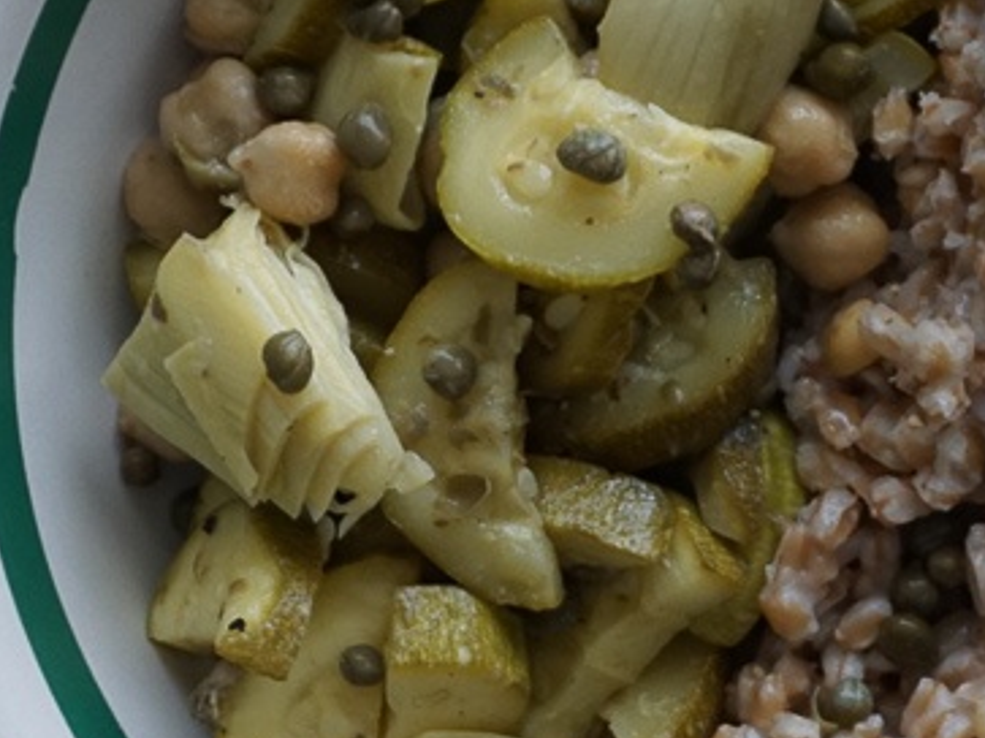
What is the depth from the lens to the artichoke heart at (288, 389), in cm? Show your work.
Edges: (178, 239), (338, 533)
Physical size across the view ~ 3.6 cm
Size in pixels = sqrt((338 - 178)**2 + (533 - 239)**2) = 335 px
Focal length ~ 3220 px
Depth = focal length * physical size / size in pixels = 3220 * 3.6 / 335 = 34.6 cm
